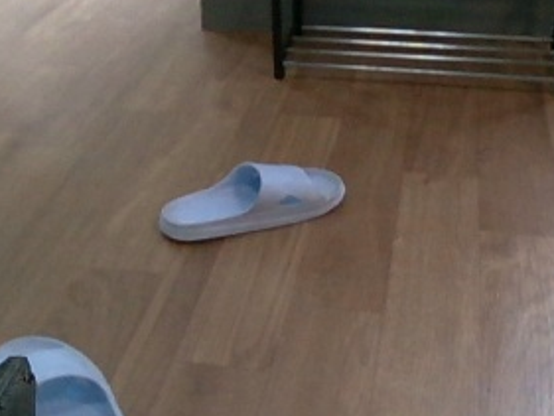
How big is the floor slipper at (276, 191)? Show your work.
Actual span ≈ 24.1 cm
Endpoints: (161, 213), (342, 180)
Span in the image = √((342 − 161)² + (213 − 180)²) = 184 px
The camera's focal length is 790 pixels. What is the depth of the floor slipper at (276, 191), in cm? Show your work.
Depth = focal length × actual span ÷ span in the image = 790 × 24.1 ÷ 184 = 103.5 cm
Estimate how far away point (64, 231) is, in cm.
102.7
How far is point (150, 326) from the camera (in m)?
0.870
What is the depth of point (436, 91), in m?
1.355
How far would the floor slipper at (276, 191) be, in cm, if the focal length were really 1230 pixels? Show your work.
Depth = focal length × actual span ÷ span in the image = 1230 × 24.1 ÷ 184 = 161.1 cm
